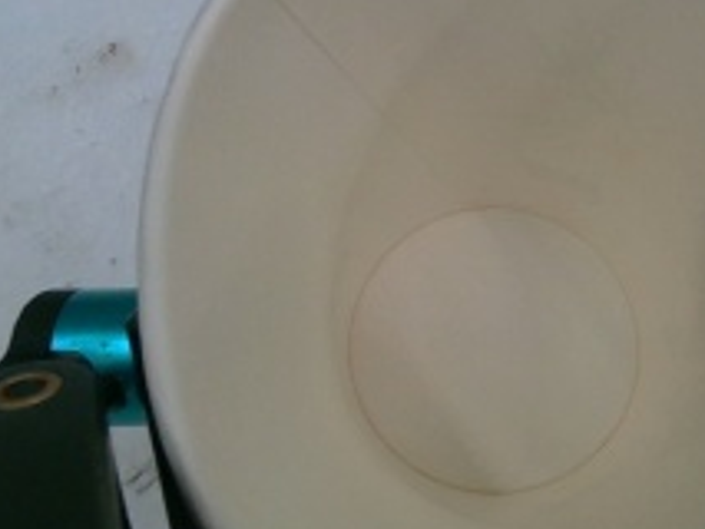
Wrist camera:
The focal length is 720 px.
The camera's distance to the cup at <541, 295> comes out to 124 mm.
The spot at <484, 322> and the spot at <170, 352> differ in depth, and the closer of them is the spot at <170, 352>.
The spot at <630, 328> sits 120 mm from the camera.
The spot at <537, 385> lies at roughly 120 mm from the camera.
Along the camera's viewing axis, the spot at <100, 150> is 182 mm out.
